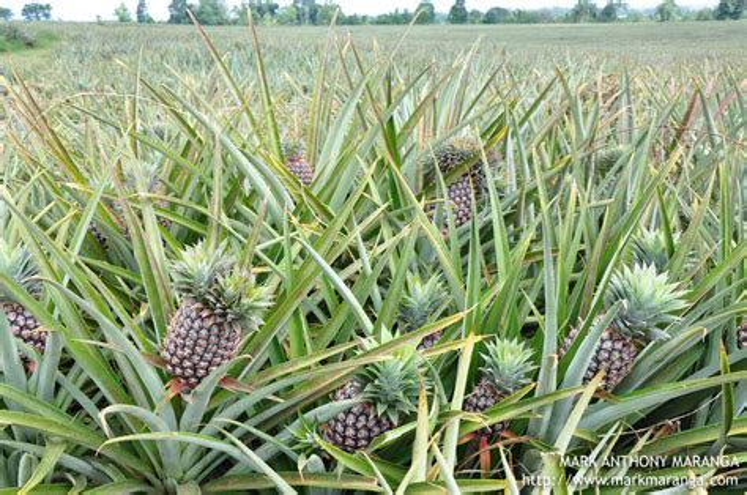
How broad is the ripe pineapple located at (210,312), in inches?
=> Probably around 5.4 in.
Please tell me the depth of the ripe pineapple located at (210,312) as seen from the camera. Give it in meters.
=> Somewhere near 1.614 m.
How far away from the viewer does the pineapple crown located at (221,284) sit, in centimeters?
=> Looks like 159.5 cm.
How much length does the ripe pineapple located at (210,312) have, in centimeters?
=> 25.1 cm, roughly.
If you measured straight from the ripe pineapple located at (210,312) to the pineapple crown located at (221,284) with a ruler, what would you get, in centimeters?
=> Roughly 5.7 cm in a straight line.
